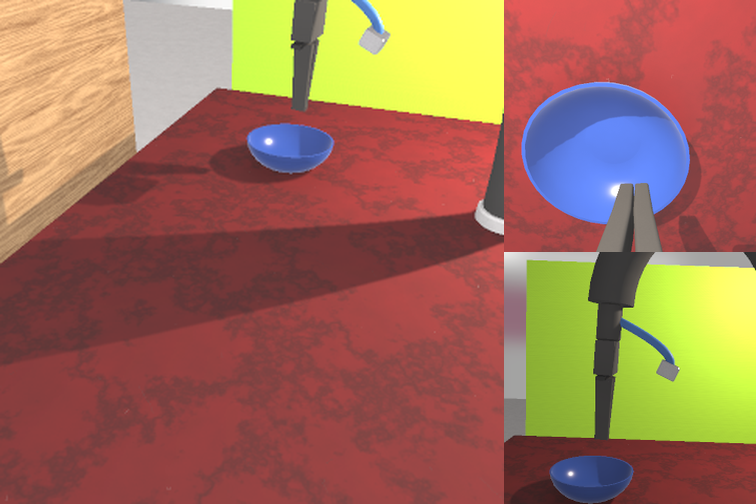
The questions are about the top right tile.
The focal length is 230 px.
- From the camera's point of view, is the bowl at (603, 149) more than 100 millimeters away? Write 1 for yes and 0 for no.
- 1
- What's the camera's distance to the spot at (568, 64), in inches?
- Looks like 8.8 inches.
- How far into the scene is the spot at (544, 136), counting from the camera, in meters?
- That's 0.230 meters.
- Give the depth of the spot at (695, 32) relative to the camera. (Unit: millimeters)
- The camera is 203 millimeters from the spot at (695, 32).
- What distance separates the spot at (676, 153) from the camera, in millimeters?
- Estimated at 225 millimeters.
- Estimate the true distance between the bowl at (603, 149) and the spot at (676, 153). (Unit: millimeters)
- Estimated: 81 millimeters.
